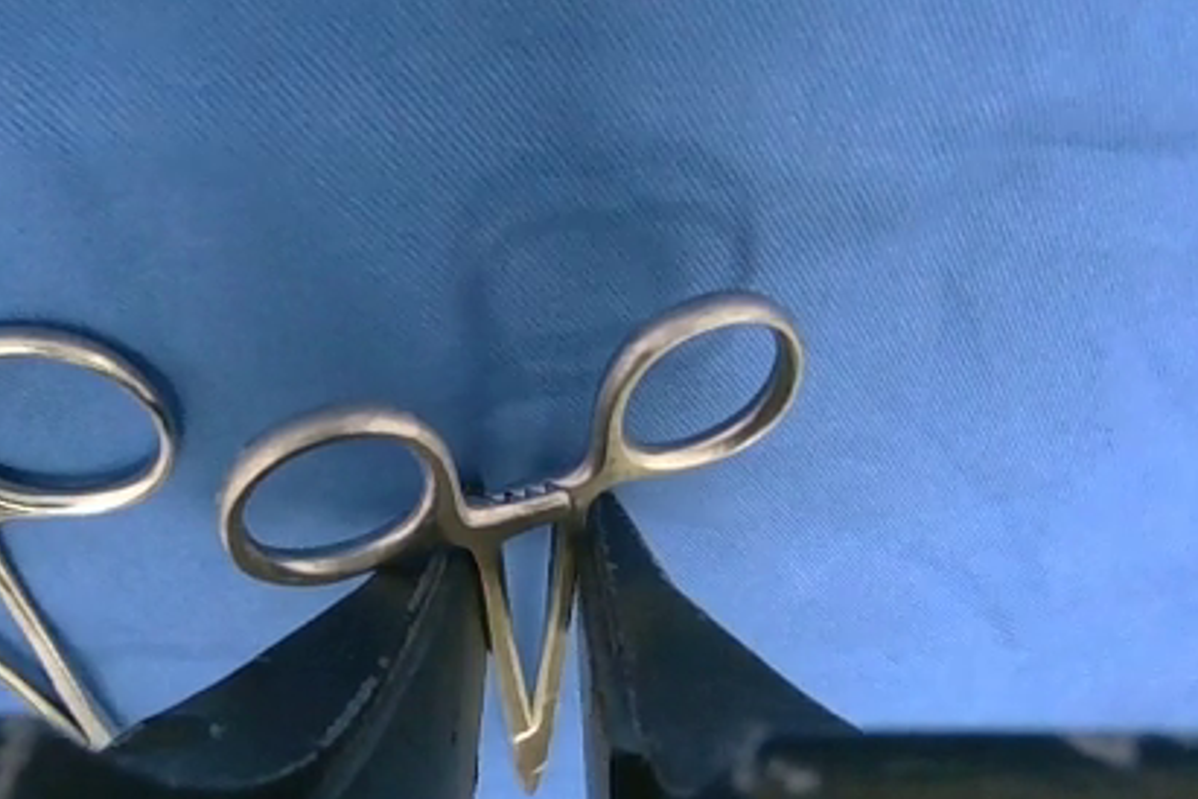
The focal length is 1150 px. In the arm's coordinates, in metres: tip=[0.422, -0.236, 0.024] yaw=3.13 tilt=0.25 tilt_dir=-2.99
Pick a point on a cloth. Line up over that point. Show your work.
Cloth: pixel (354, 30)
Where the gripper would land: (536, 502)
Offset right in the image ≈ -0.013 m
Offset up in the image ≈ 0.072 m
Image right, in the arm's axes = (cos(yaw), sin(yaw)) = (cos(3.13), sin(3.13)) = (-1.000, 0.012)
Image up, in the arm's axes = (-sin(yaw), cos(yaw)) = (-0.012, -1.000)
Move = offset right * image right + offset up * image up = -0.013 * (-1.000, 0.012) + 0.072 * (-0.012, -1.000) = (0.012, -0.072) m
New position = tip + move = (0.422, -0.236) + (0.012, -0.072) = (0.434, -0.308) m
Length of the move = sqrt(0.012^2 + (-0.072)^2) = 0.073 m
Lined up before moving (within 0.02 m)? 0.073 >= 0.02, so no
